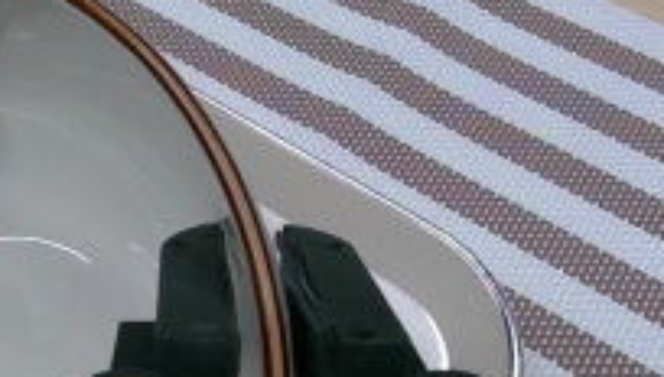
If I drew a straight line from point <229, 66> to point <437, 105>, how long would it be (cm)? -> 6.0 centimeters
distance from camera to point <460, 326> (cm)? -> 16.3 centimeters
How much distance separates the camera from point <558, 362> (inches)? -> 6.8 inches
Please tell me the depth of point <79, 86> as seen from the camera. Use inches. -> 3.7 inches
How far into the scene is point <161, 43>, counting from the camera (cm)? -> 20.6 centimeters
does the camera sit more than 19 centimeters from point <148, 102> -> no
